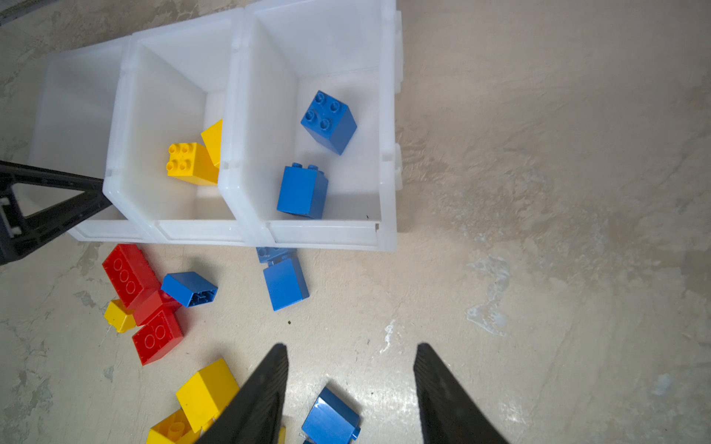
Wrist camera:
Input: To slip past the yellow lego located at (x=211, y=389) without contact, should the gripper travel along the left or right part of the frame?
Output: right
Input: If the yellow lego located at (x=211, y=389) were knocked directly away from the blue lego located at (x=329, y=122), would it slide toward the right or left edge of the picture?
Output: left
